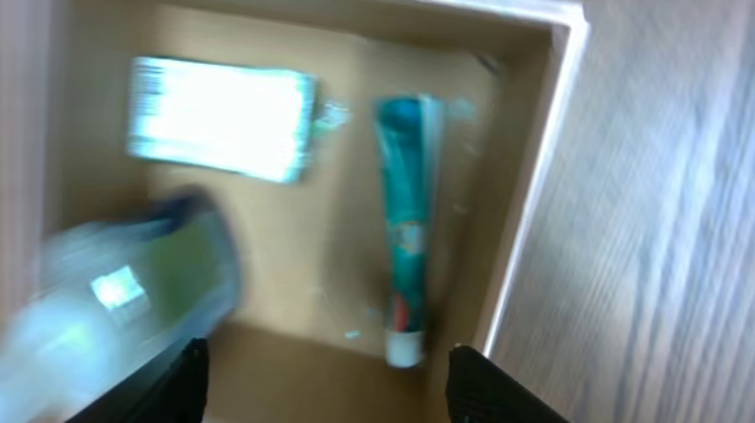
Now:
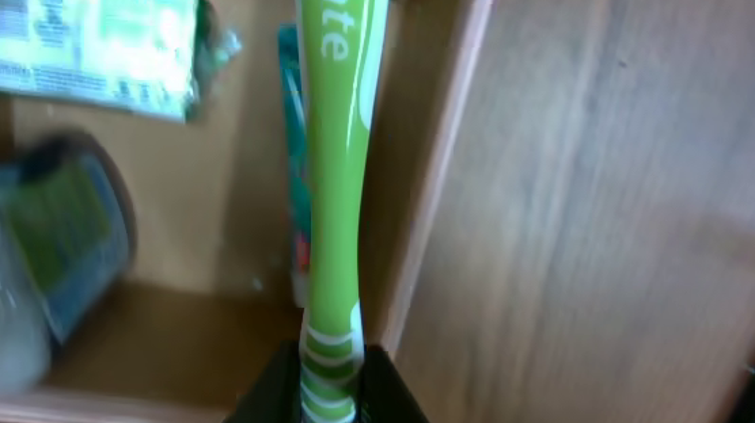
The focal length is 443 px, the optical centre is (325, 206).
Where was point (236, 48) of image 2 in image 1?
[336, 118]
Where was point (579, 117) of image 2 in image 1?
[706, 180]
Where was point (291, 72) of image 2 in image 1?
[386, 140]
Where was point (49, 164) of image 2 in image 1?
[177, 221]
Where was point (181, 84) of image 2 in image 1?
[289, 152]
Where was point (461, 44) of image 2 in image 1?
[542, 129]
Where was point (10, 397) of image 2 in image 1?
hidden
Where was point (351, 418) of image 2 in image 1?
moved
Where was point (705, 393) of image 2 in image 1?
out of view
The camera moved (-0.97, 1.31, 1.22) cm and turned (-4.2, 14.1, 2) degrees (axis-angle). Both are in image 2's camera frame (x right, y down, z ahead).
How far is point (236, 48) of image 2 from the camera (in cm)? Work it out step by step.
Match in image 1: (336, 118)
Lens distortion: small
Without the rotation = (336, 118) rotated by (4.2, -14.1, -2) degrees = (221, 82)
Parallax in y = 82 - 48 = 34 px
Pixels from centre = 82 - 206 = -124 px
Depth = (focal length * move down - pixels from centre * move ahead) / parallax = (443 * 1.31 - (-124) * 1.22) / 34 = (580.33 - (-151.28)) / 34 = 731.61 / 34 = 21.5 cm
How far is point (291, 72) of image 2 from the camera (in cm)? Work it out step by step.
Match in image 1: (386, 140)
Lens distortion: small
Without the rotation = (386, 140) rotated by (4.2, -14.1, -2) degrees = (274, 106)
Parallax in y = 106 - 72 = 34 px
Pixels from centre = 106 - 206 = -100 px
Depth = (focal length * move down - pixels from centre * move ahead) / parallax = (443 * 1.31 - (-100) * 1.22) / 34 = (580.33 - (-122)) / 34 = 702.33 / 34 = 20.7 cm
